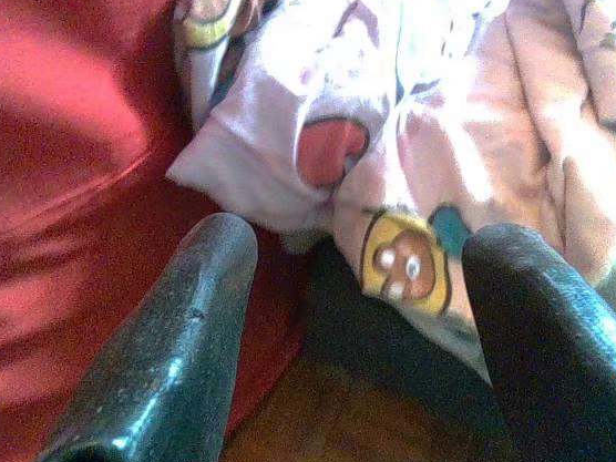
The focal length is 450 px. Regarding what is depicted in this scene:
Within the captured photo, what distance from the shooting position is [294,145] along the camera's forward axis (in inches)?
11.84

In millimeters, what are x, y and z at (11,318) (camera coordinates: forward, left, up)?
(267, 172, -51)

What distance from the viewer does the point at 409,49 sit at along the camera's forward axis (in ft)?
1.087

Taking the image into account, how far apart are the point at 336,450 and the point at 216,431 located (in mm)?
601

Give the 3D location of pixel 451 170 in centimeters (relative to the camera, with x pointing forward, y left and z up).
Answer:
(31.8, -10.3, 4.4)

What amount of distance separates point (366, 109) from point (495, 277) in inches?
9.67

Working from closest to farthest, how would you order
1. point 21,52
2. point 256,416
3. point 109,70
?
point 21,52
point 109,70
point 256,416

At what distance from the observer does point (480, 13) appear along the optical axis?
38.8cm

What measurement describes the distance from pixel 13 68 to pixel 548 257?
0.203m

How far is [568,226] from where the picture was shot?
10.47 inches

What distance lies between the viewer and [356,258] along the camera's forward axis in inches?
12.94

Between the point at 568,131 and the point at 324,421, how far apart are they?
20.02 inches

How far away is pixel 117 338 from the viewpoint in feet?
0.215

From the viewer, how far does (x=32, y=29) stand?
184 mm

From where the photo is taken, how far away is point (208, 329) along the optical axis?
0.068 metres

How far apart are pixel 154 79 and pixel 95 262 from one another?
0.124 meters

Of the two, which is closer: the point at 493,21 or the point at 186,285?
the point at 186,285

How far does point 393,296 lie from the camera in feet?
1.027

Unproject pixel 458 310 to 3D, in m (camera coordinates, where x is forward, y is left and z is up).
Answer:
(0.316, -0.107, -0.057)

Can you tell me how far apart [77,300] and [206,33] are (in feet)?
0.626

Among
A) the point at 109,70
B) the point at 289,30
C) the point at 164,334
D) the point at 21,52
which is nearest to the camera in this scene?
the point at 164,334

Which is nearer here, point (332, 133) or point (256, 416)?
point (332, 133)

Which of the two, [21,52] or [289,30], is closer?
[21,52]
